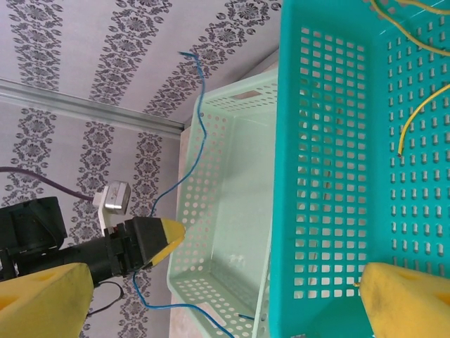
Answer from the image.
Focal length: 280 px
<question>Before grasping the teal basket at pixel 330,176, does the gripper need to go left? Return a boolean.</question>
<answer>False</answer>
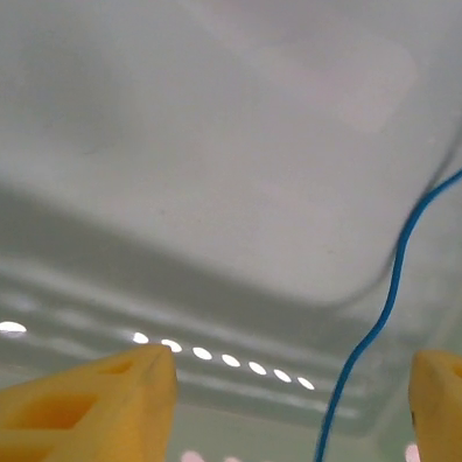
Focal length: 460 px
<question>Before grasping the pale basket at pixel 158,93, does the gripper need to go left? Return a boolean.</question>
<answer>True</answer>
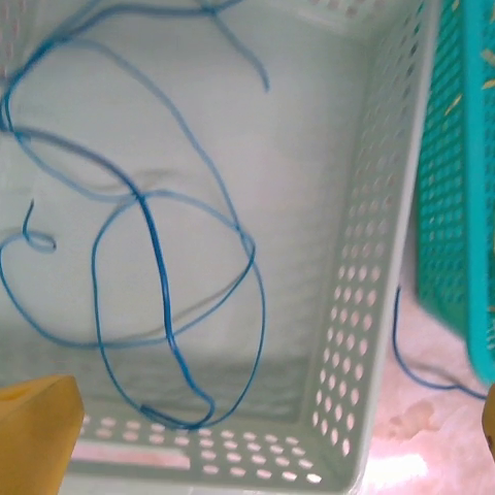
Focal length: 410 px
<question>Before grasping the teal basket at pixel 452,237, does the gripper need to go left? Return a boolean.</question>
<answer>False</answer>
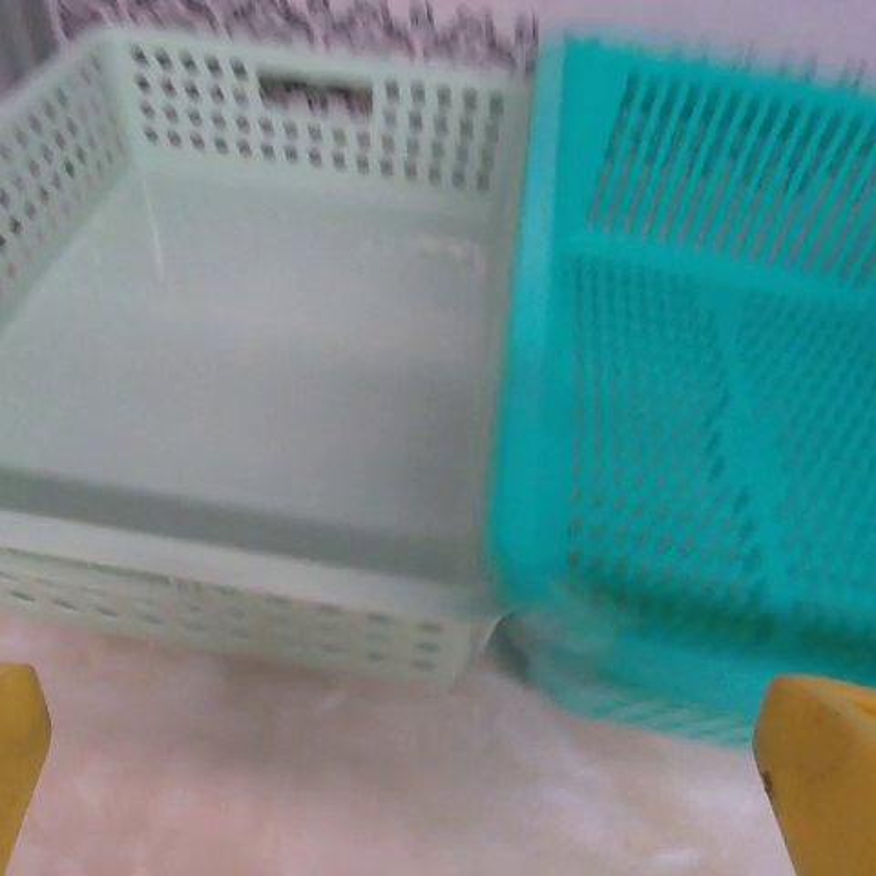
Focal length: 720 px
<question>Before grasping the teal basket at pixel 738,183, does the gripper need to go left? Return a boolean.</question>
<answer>False</answer>
